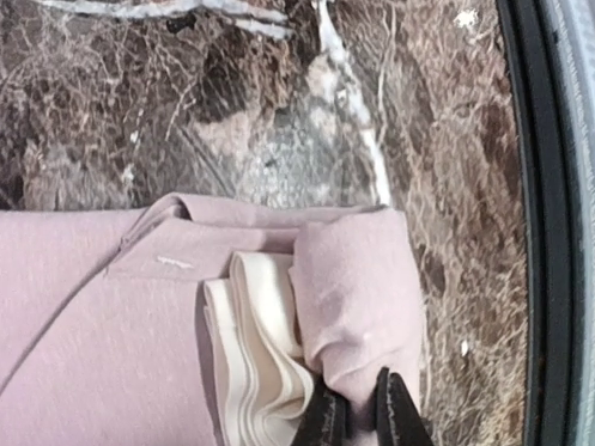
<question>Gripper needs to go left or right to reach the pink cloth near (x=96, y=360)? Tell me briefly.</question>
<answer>My answer: left.</answer>
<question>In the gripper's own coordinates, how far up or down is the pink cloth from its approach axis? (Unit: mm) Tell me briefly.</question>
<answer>Just 22 mm up.</answer>
